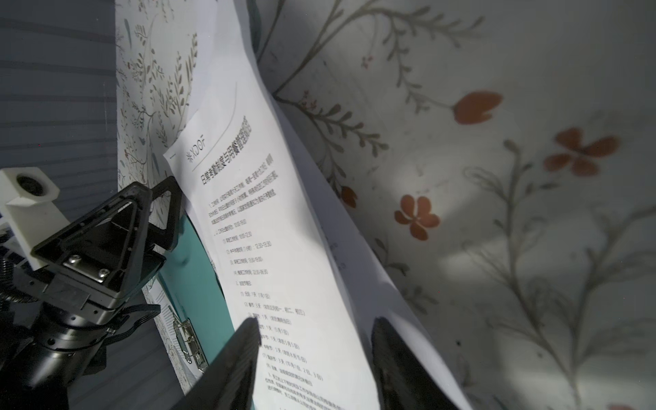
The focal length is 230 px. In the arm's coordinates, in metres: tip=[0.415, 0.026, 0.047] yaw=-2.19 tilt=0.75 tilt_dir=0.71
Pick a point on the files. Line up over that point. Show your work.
Files: at (270, 248)
Spot straight below the gripper: (359, 287)
Offset right in the picture ≈ -0.055 m
Offset up in the picture ≈ 0.006 m
Picture right, in the arm's axes = (cos(yaw), sin(yaw)) = (cos(-2.19), sin(-2.19)) = (-0.580, -0.814)
Picture up, in the arm's axes = (-sin(yaw), cos(yaw)) = (0.814, -0.580)
Move = offset right × picture right + offset up × picture up = -0.055 × (-0.580, -0.814) + 0.006 × (0.814, -0.580) = (0.037, 0.041) m
Goal = tip + move = (0.415, 0.026) + (0.037, 0.041) = (0.452, 0.067) m
Distance to move = √(0.037² + 0.041²) = 0.055 m
Lined up already (within 0.02 m)? 0.055 ≥ 0.02, so no
